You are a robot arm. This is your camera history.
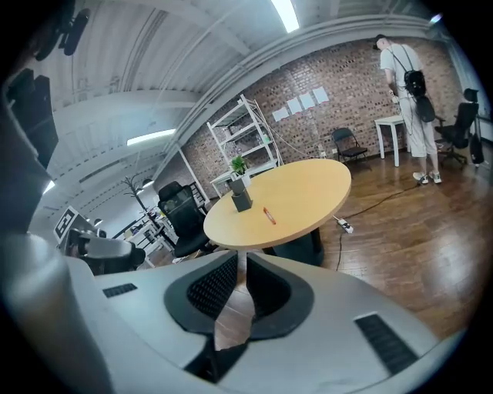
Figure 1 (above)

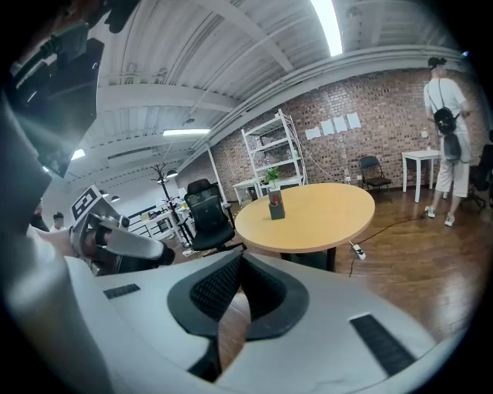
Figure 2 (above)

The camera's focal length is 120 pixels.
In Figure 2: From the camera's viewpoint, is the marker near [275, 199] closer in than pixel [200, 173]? yes
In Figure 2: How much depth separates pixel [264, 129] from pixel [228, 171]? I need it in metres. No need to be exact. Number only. 1.4
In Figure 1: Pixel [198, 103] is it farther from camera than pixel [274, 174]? yes
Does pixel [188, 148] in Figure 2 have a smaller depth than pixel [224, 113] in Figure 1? no
